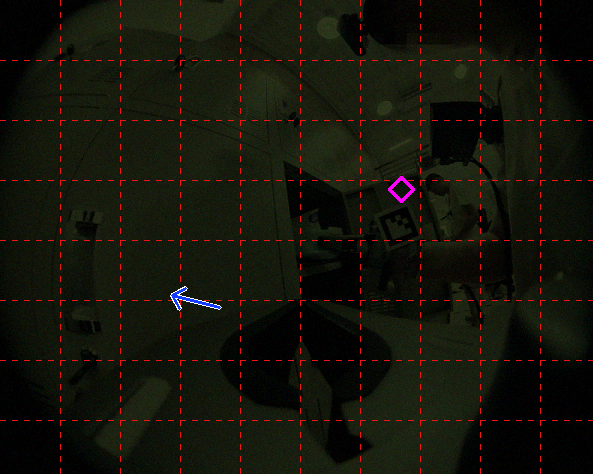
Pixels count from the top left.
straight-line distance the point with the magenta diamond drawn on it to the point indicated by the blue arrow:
53.8 cm.
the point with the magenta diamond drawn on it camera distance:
35.5 cm.
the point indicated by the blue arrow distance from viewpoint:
9.4 cm.
